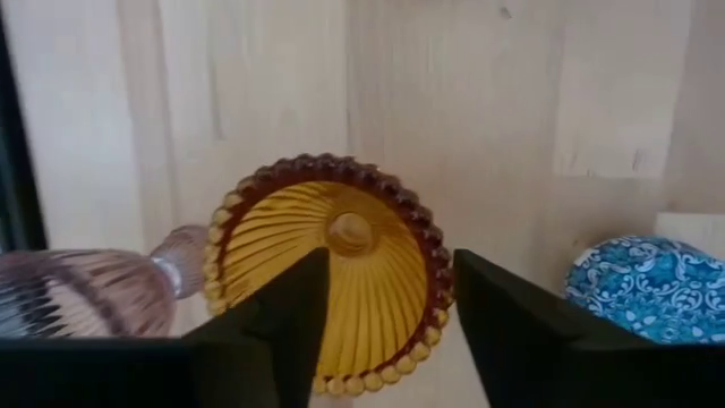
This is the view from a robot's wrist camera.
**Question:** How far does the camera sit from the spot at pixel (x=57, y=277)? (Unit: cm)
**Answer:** The camera is 12 cm from the spot at pixel (x=57, y=277).

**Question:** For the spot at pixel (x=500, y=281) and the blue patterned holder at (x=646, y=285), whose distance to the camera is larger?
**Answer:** Farther: the blue patterned holder at (x=646, y=285)

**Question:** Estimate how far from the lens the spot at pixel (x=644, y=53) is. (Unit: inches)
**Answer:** About 6 in.

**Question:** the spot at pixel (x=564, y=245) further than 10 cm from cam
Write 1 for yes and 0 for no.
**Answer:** 1

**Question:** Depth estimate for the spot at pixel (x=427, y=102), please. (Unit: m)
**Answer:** Roughly 0.17 m from the viewpoint.

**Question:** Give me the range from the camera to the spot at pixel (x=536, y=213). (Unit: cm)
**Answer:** The camera is 17 cm from the spot at pixel (x=536, y=213).

